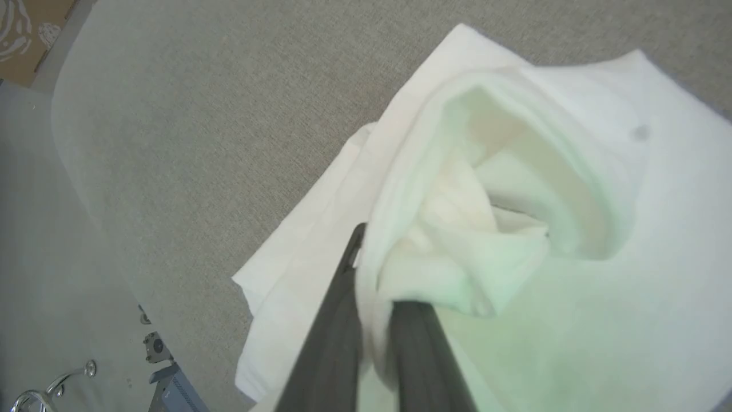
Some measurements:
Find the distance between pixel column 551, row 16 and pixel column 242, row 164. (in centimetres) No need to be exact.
19 cm
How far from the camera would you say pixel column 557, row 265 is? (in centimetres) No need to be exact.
12 cm
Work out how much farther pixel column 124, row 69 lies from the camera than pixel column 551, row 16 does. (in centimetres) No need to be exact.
10 cm
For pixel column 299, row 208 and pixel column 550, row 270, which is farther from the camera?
pixel column 299, row 208
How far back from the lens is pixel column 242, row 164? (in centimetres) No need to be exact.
17 cm
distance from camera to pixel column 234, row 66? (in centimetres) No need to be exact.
19 cm
